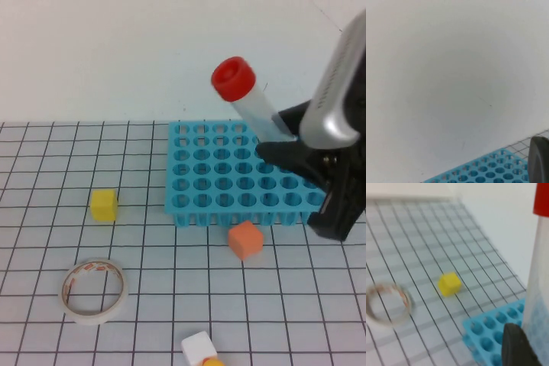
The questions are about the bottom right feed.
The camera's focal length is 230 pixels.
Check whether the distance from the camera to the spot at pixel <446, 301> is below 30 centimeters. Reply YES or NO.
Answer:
NO
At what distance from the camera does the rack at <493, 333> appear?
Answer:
46.2 centimeters, roughly.
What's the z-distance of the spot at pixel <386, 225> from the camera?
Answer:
It's about 62.1 centimeters away.
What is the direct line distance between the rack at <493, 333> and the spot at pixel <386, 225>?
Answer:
Looks like 39.7 centimeters.
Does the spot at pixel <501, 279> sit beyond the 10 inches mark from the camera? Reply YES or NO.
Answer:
YES
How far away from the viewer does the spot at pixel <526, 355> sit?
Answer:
Approximately 8.4 centimeters.
